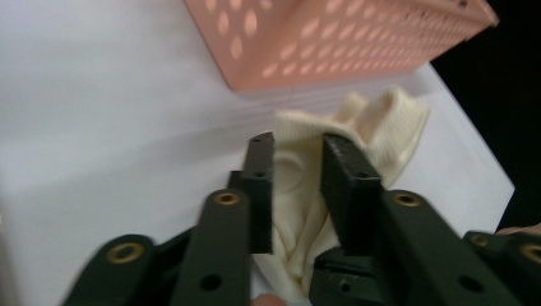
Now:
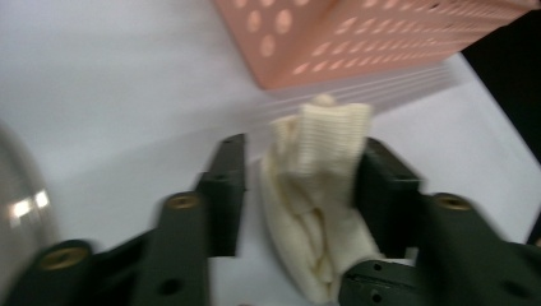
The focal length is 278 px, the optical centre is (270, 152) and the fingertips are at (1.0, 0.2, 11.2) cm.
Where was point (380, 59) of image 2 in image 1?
[350, 65]
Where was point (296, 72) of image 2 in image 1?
[265, 74]
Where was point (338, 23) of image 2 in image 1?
[303, 26]
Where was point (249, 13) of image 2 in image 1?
[218, 15]
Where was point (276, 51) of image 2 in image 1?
[244, 52]
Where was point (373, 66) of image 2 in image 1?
[343, 72]
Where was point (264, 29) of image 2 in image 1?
[232, 31]
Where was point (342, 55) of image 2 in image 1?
[311, 59]
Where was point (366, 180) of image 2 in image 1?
[331, 178]
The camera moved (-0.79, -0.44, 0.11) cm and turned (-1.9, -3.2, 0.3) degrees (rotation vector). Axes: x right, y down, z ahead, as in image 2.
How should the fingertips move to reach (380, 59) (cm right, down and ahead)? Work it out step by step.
Same point in image 1: (350, 65)
Lens distortion: small, but the point shifts too little to triangulate reliably
Depth by eye ≈ 19.0 cm
Right of the camera ≈ 7.6 cm
Down from the camera ≈ -6.5 cm
From the fingertips = (right, down, depth) - fingertips = (7.6, -6.5, 19.0) - (1.0, 0.2, 11.2) = (6.6, -6.7, 7.8) cm
Between the fingers? no
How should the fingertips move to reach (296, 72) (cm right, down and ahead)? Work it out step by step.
Same point in image 1: (265, 74)
Lens distortion: small
Without the rotation = (265, 74) rotated by (1.9, 3.2, -0.3) degrees = (280, 64)
Parallax in x = 280 - 296 = -16 px
Pixels from centre = 280 - 270 = 10 px
Depth = (focal length * move right - pixels from centre * move ahead) / parallax = (278 * (-0.79) - 10 * 0.11) / (-16) = (-219.62 - 1.1) / (-16) = -220.72 / (-16) = 13.8 cm
Right of the camera = (x - centre x) * depth / focal length = (296 - 270) * 13.8 / 278 = 1.3 cm
Down from the camera = (y - centre y) * depth / focal length = (72 - 152) * 13.8 / 278 = -4.0 cm
From the fingertips = (right, down, depth) - fingertips = (1.3, -4.0, 13.8) - (1.0, 0.2, 11.2) = (0.3, -4.2, 2.6) cm
Between the fingers? no
